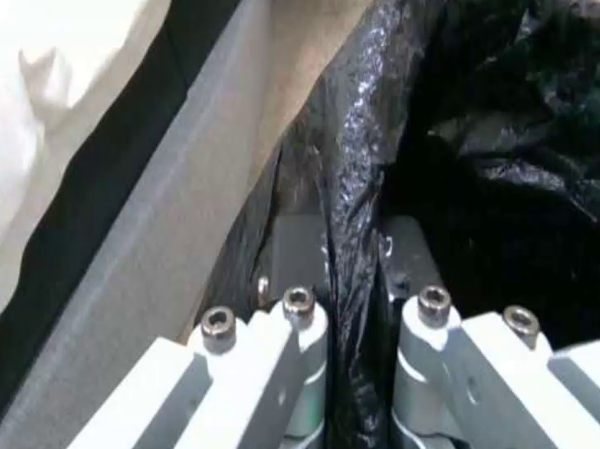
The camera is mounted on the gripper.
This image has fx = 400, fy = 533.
the spot at pixel [235, 401] z-depth - 70 mm.
depth to the spot at pixel [446, 64] - 152 mm.
nearer to lens (the spot at pixel [591, 26] / the spot at pixel [214, 241]) - The spot at pixel [591, 26].
the spot at pixel [556, 16] vs the spot at pixel [152, 46] nearer camera - The spot at pixel [556, 16].
camera range to the spot at pixel [88, 44] - 338 mm.
the spot at pixel [446, 64] distance from the spot at pixel [591, 26] - 60 mm.
the spot at pixel [235, 401] to the spot at pixel [88, 44] straight line - 345 mm.
